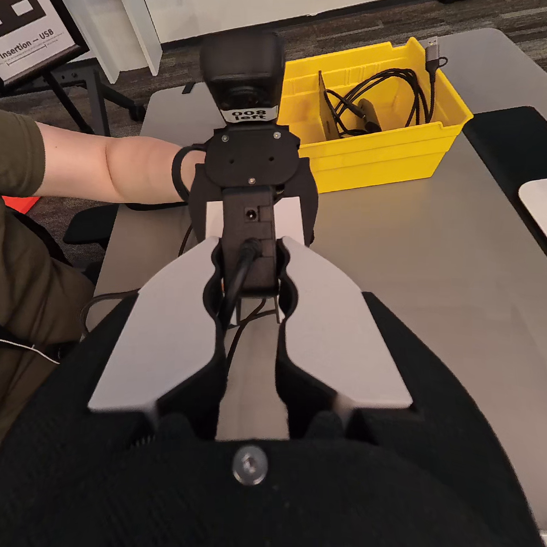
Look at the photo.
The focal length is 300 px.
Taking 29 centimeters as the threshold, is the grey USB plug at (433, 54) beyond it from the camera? yes
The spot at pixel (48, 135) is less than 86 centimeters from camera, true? yes
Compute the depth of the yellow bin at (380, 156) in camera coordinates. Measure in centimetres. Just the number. 39.1
